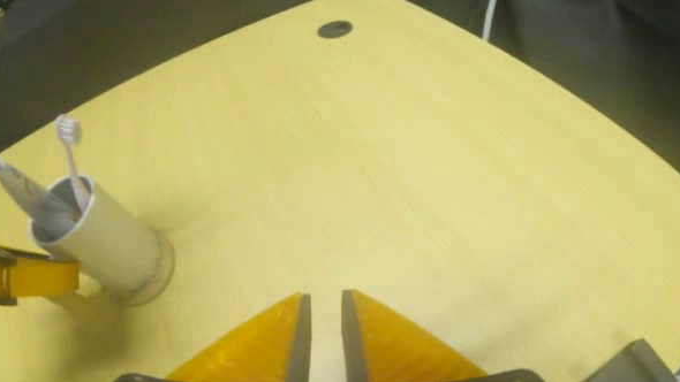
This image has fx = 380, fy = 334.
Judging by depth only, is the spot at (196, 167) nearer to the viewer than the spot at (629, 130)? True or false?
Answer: True
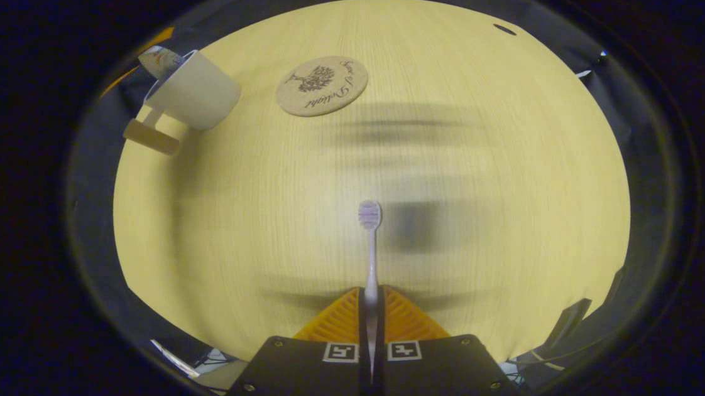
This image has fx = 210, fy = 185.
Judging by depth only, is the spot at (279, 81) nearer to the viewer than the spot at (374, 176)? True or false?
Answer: False
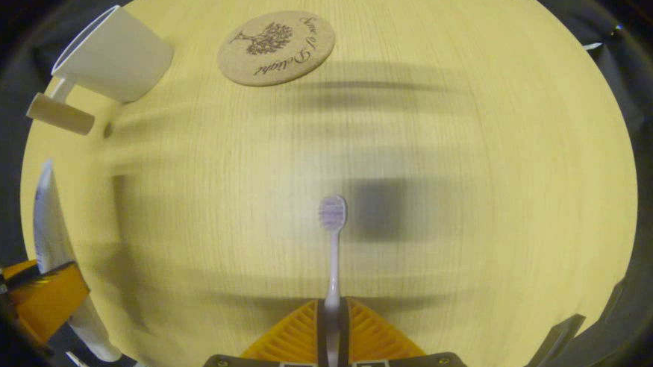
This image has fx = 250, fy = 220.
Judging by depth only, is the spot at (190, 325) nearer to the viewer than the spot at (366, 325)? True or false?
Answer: False
